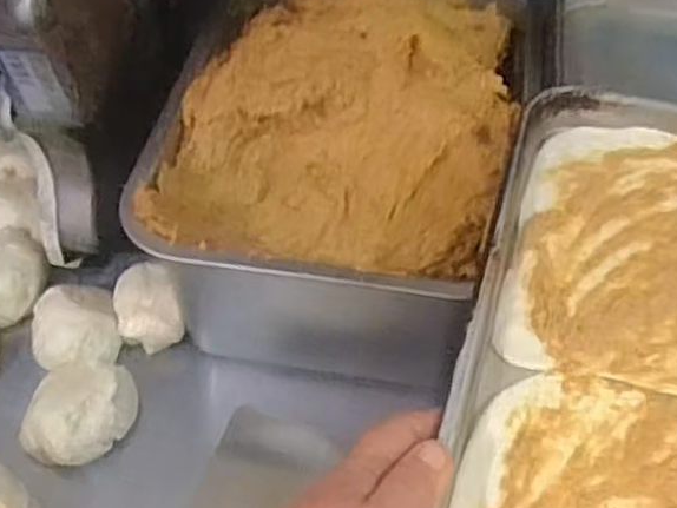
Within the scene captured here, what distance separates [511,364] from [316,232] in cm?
19.7

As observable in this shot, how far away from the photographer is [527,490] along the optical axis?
1.167ft

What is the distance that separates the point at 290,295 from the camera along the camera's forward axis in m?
0.576

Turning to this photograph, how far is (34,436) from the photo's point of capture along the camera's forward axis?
55.3 centimetres

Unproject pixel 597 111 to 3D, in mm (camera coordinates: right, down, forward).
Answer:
(164, -90, 505)

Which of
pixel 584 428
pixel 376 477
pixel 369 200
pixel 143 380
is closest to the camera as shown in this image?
pixel 376 477

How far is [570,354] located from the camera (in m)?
0.400

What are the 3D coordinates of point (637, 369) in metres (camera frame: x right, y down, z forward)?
(0.148, 0.057, 0.394)

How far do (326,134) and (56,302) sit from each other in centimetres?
24.0

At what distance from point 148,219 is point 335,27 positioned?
8.25 inches

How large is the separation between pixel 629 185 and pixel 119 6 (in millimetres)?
360

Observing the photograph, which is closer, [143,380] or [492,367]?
[492,367]

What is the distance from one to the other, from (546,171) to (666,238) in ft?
0.267

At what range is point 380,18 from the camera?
0.596 m

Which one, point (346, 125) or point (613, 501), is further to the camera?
point (346, 125)

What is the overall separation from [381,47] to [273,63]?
0.079 m

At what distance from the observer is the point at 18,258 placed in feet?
2.121

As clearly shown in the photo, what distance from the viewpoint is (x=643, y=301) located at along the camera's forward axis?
0.421 metres

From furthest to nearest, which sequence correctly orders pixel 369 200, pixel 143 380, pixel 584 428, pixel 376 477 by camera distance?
pixel 143 380 → pixel 369 200 → pixel 584 428 → pixel 376 477

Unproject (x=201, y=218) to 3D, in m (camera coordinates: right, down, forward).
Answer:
(-0.095, -0.025, 0.563)

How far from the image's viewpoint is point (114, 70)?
1.879ft

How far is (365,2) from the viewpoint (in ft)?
2.011

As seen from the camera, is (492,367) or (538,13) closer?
(492,367)
